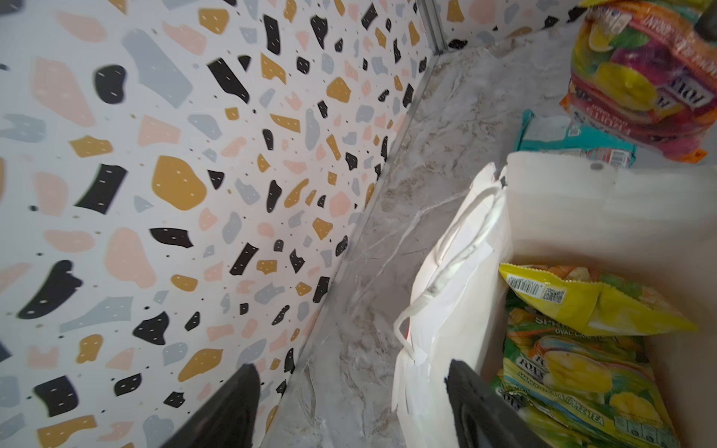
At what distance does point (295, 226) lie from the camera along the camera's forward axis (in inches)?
18.21

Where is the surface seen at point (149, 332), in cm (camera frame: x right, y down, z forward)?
(-26.1, 11.8, 31.8)

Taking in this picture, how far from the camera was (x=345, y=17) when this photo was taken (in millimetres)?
457

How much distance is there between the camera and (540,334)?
0.894 feet

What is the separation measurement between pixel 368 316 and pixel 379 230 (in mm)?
164

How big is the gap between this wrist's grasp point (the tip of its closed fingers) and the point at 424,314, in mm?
93

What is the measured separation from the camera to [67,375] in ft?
0.880

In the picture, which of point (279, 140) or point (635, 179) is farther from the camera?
point (279, 140)

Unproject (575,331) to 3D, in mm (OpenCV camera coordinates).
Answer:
(226, 94, 255)

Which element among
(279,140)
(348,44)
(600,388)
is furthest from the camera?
(348,44)

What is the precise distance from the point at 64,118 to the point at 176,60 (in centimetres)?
12.2

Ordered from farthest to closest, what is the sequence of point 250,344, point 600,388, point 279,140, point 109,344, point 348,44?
point 348,44 → point 250,344 → point 279,140 → point 109,344 → point 600,388

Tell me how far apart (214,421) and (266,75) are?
0.415m

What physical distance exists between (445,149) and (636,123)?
316 mm

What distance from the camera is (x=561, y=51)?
479 mm

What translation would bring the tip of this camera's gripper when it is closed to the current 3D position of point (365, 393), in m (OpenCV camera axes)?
(0.018, 0.197, 0.318)

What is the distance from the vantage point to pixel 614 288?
8.72 inches

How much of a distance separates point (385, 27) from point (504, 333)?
1.947 ft

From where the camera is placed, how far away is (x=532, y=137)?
40.6 centimetres

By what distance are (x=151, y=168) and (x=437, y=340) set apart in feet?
1.142

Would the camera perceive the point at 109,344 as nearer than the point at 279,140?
Yes

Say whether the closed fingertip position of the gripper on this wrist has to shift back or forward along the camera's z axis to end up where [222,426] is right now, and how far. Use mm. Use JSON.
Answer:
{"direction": "back", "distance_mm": 26}

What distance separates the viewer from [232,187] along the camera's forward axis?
36.4 cm

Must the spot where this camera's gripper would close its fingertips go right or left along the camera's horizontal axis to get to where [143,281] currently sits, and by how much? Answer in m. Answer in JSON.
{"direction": "left", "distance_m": 0.257}

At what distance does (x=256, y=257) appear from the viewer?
0.414 metres

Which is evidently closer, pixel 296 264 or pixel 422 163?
pixel 296 264

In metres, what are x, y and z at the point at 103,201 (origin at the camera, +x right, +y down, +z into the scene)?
(-0.268, -0.032, 0.267)
